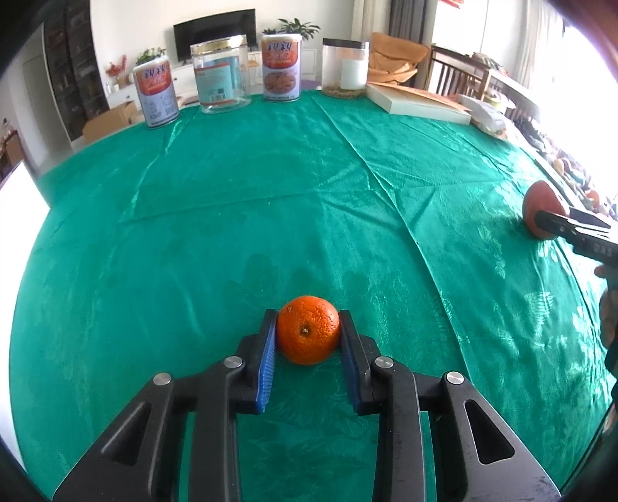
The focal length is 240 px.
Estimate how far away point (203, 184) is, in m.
0.195
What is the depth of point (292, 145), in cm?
23.6
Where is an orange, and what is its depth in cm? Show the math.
Location: (308, 323)
Edges: (308, 295), (308, 365)
Size in pixels = 365 - 295 = 70 px
Actual size ≈ 3.2 cm
Depth = focal length · actual size / size in pixels = 240 · 3.2 / 70 = 11.0 cm
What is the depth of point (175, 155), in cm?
23.1
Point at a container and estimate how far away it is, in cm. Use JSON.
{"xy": [222, 60], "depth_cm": 23.9}
